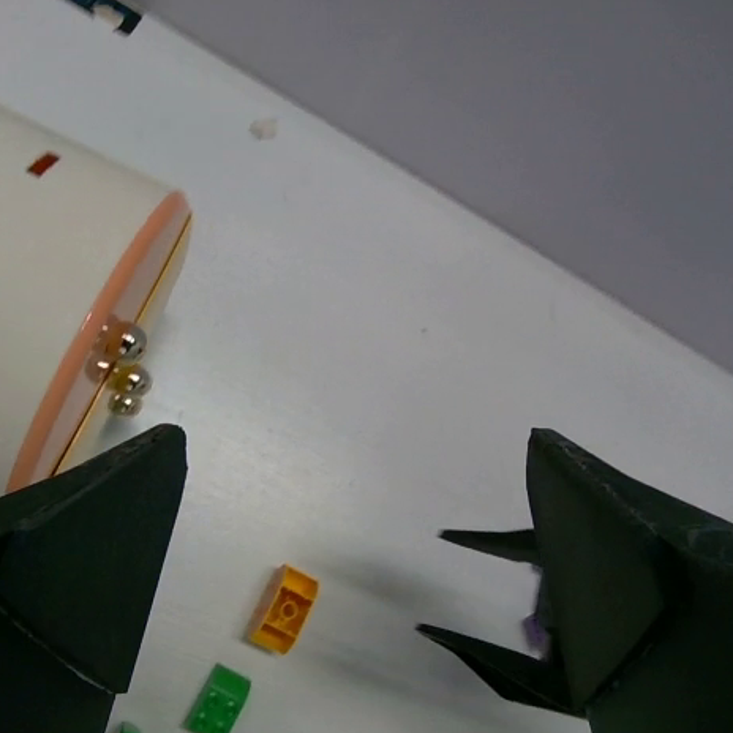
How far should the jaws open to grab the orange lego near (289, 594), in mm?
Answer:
About 38 millimeters
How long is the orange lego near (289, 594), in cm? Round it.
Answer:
About 6 centimeters
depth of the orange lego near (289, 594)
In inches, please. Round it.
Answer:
About 20 inches
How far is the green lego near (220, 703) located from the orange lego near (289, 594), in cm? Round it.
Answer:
About 9 centimeters
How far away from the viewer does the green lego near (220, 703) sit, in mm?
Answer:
About 475 millimeters
